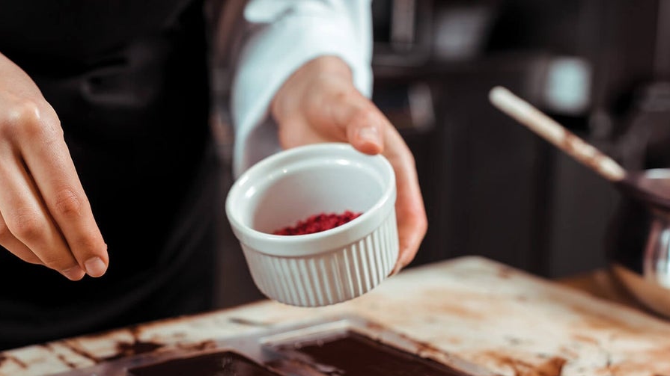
(1) What depth would a depth sensor at the camera report for the white ceramic ramekin in cm?
Solution: 75.2
(2) Depth to the point at x=114, y=170, please. In cm, please.
Solution: 87.4
(3) how far is the point at x=263, y=19 from the white ceramic ramekin at x=307, y=198 in real life
In cm, please.
Solution: 19.1
